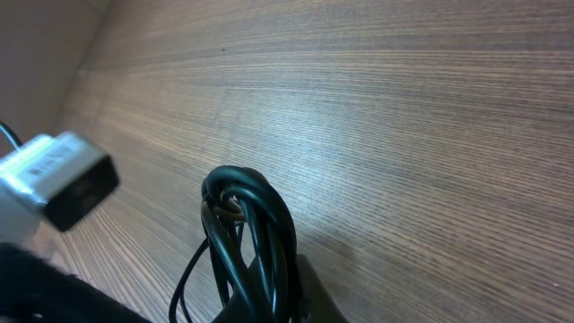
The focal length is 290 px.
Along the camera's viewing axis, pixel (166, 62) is 18.3 inches out.
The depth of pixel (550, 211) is 6.1 inches.
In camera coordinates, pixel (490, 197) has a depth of 6.8 inches.
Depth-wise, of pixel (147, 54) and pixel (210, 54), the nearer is pixel (210, 54).
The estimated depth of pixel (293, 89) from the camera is 11.4 inches.
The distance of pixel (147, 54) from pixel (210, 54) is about 7.6 inches.
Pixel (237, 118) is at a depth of 12.8 inches.
